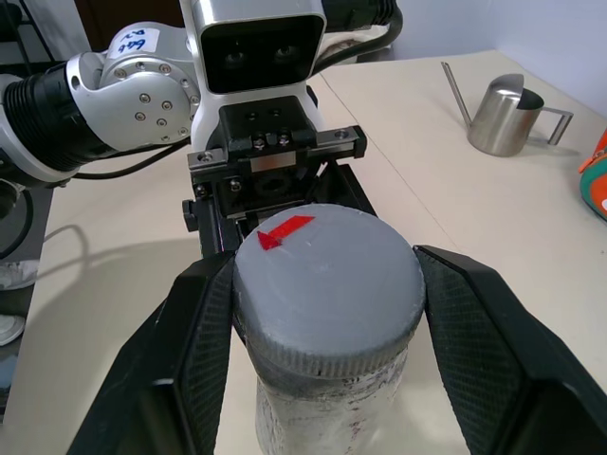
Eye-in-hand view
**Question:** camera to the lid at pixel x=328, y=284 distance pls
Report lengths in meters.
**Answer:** Approx. 0.09 m

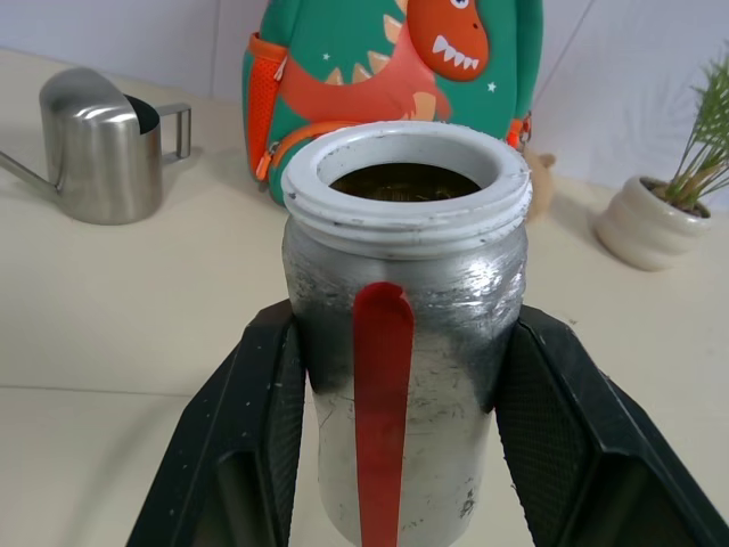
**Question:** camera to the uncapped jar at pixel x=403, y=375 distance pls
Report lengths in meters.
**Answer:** Approx. 0.07 m

